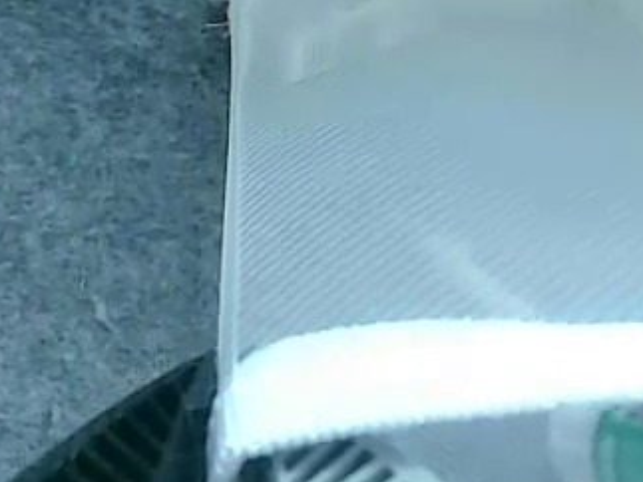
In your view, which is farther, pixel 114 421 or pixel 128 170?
pixel 128 170

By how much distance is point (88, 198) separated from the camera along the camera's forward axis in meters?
0.28

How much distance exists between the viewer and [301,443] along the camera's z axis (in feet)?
0.35

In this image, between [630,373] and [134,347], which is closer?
[630,373]

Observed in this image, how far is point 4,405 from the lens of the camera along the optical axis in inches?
10.69

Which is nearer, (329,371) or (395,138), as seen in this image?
(329,371)

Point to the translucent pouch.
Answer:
[508, 172]

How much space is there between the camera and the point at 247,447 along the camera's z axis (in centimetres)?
10.9

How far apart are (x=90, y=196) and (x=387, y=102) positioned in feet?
0.31

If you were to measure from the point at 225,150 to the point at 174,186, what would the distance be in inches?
0.77

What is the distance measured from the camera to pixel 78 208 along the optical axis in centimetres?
27.5

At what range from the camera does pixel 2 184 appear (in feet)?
0.90

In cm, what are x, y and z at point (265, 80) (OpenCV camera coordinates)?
(-1.7, -4.8, 27.1)

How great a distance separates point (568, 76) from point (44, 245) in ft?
0.53

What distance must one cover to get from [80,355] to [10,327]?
0.02 meters

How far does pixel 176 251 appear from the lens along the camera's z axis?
27.6 centimetres

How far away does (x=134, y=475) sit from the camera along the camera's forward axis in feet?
0.34

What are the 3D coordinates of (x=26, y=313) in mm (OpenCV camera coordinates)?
(-91, 23, 273)
